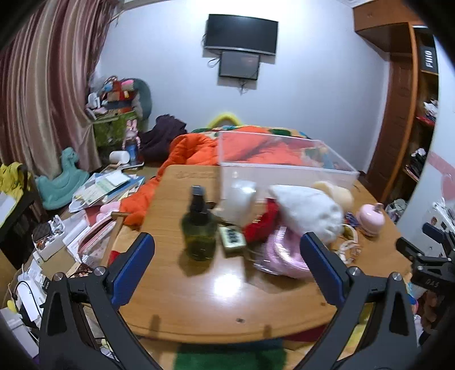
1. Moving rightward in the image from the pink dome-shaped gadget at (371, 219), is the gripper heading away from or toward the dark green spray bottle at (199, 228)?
Away from
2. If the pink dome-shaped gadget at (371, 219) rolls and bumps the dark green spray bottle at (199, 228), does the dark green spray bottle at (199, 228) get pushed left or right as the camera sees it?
Left
